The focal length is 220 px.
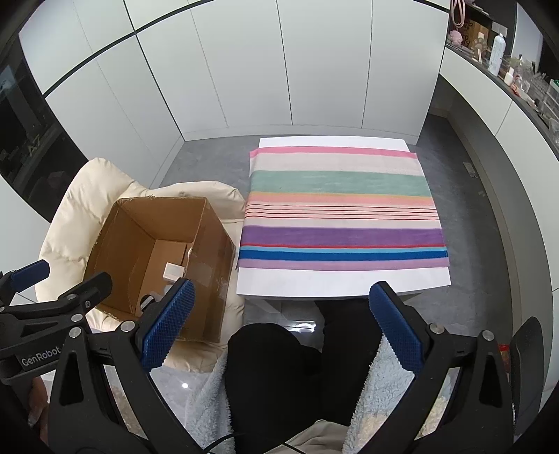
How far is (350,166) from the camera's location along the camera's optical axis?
2.083ft

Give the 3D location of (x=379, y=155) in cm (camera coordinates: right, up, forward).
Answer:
(33.0, 22.0, 64.7)

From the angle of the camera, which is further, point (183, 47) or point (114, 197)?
point (183, 47)

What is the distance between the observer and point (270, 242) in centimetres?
53.5

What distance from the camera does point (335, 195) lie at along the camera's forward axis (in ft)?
1.920

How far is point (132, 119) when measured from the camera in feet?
3.220

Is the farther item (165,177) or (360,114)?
(165,177)

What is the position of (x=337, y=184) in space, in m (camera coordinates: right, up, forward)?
(0.165, 0.107, 0.604)

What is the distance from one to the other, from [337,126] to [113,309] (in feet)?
4.921

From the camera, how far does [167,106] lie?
4.178ft

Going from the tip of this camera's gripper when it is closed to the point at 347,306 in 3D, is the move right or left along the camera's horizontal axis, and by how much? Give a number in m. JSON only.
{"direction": "right", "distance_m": 0.151}

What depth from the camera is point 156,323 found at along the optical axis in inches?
2.79

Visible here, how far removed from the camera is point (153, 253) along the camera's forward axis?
23.53 inches

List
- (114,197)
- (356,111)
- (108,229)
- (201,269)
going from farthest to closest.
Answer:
(356,111)
(114,197)
(108,229)
(201,269)

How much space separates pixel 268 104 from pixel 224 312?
123.5 centimetres

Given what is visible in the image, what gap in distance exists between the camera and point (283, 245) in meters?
0.528

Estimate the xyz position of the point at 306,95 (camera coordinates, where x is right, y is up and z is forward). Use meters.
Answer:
(0.155, 0.763, 1.148)

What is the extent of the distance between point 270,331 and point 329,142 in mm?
612

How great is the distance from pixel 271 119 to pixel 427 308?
4.737 ft

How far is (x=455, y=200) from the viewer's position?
1021mm

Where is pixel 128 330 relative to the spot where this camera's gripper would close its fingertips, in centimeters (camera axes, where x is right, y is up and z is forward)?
(-6.1, -0.7, -6.8)

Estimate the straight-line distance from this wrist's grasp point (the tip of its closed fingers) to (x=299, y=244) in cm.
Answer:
39.8

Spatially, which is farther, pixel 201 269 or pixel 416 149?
pixel 416 149

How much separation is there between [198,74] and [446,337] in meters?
1.512

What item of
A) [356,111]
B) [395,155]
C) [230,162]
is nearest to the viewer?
[395,155]

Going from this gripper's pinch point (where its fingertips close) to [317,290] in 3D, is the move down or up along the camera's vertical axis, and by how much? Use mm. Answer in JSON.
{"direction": "down", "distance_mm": 120}

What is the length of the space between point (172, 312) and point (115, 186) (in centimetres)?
66.4
